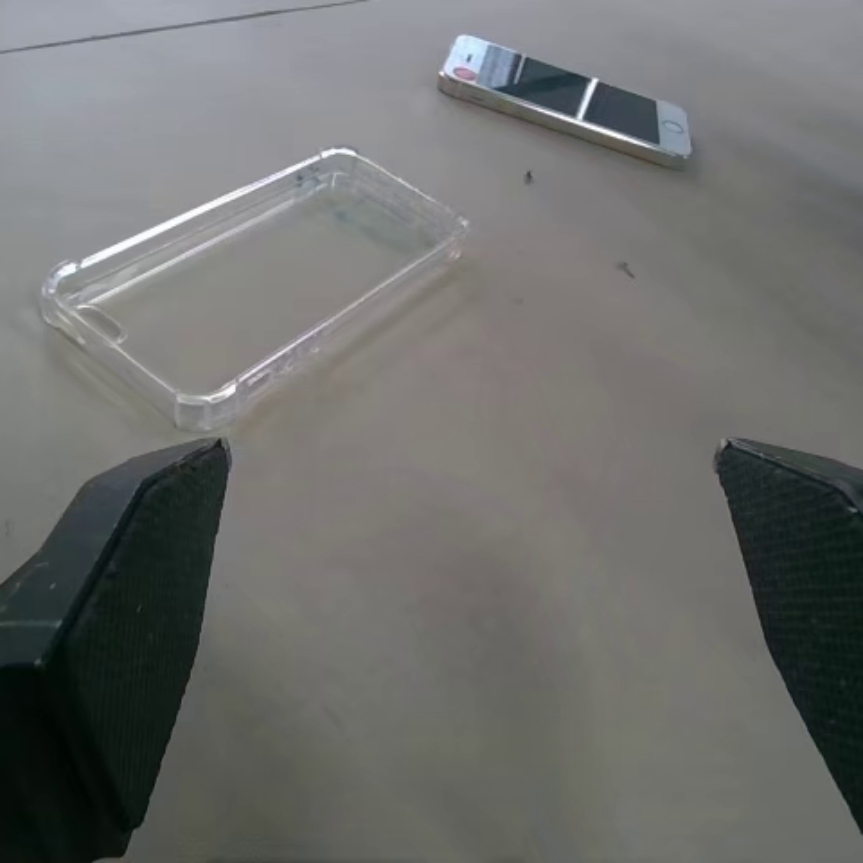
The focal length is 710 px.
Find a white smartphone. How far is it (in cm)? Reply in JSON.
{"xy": [493, 76], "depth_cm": 31.3}
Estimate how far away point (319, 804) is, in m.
0.113
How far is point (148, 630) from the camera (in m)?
0.071
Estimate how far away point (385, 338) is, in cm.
19.6
